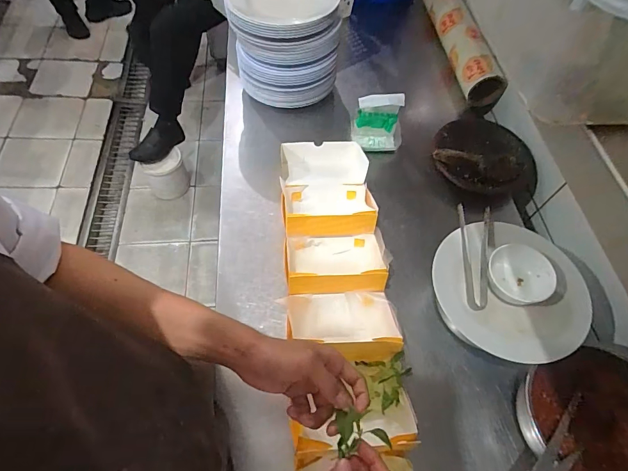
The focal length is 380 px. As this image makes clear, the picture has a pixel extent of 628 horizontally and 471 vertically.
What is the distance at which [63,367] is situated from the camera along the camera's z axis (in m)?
0.247

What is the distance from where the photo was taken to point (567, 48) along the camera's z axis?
24.9 centimetres

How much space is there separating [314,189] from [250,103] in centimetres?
29.4

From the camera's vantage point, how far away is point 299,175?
2.675ft

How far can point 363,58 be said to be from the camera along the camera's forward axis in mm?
1041

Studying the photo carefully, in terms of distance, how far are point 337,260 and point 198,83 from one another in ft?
6.072

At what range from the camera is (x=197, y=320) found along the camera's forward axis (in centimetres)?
39.4

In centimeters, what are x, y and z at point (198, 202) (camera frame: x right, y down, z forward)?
(-53.3, -15.2, 176.0)

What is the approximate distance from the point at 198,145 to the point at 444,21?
1323 millimetres

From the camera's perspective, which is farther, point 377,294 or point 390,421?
point 377,294

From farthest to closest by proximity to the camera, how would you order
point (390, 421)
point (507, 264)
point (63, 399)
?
point (507, 264), point (390, 421), point (63, 399)

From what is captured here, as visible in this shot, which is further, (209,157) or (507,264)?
(209,157)

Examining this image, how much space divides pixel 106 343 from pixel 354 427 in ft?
0.794

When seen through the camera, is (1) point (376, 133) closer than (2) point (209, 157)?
Yes

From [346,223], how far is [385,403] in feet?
0.929

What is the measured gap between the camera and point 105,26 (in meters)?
2.167

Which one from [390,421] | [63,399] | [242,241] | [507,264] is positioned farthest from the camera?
[242,241]

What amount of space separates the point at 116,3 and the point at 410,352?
2.457 metres

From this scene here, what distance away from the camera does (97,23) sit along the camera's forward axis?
7.058 feet

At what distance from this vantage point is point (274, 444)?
56.1 centimetres

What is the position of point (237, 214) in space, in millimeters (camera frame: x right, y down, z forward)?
(-151, -42, 752)

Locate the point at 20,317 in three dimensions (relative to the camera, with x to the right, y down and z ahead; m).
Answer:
(-0.174, 0.048, 0.226)

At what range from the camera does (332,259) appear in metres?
0.708
